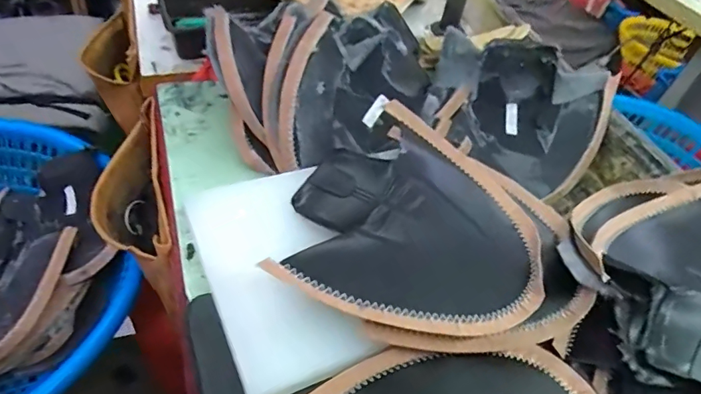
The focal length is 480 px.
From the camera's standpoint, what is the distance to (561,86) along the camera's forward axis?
0.642m

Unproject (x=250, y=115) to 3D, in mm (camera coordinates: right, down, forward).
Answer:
(-113, -93, 542)

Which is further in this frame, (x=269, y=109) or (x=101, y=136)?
(x=101, y=136)

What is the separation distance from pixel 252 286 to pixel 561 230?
29.5cm

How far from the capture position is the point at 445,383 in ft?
1.225

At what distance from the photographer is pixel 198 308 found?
39.2cm

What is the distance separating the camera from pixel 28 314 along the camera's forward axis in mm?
589

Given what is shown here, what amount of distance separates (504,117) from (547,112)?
0.174ft

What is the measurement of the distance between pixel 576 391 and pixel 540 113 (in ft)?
1.195

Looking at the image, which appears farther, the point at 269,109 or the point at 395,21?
the point at 395,21

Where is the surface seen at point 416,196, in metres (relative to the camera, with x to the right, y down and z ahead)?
(0.061, 0.000, 0.440)

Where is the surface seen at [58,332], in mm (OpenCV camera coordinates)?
(-386, 180, 633)

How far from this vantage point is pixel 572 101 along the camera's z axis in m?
0.634

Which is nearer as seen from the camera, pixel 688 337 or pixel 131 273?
pixel 688 337

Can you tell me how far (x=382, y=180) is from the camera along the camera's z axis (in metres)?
0.458

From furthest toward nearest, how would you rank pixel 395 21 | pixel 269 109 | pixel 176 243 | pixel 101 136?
pixel 101 136, pixel 395 21, pixel 269 109, pixel 176 243

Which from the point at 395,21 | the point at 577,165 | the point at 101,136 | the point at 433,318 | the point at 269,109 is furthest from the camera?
the point at 101,136

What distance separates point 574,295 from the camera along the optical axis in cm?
41.8

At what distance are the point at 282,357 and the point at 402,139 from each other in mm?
244

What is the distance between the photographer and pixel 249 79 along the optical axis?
0.543m

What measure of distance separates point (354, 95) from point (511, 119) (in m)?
0.221

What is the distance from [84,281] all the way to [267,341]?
1.387 ft

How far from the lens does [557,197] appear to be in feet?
1.898
